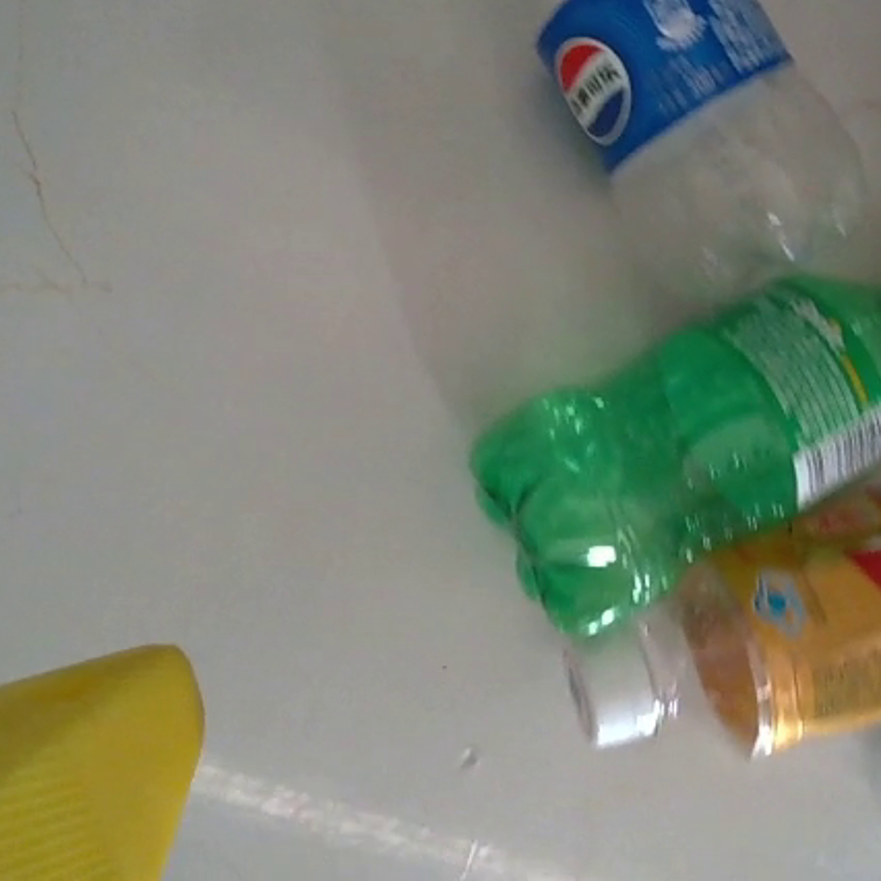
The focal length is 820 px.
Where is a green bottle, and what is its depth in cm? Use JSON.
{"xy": [764, 406], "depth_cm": 19.7}
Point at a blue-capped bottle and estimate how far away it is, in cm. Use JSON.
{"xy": [731, 162], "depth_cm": 19.7}
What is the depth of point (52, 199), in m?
0.209
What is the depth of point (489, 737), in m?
0.239
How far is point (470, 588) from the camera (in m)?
0.237
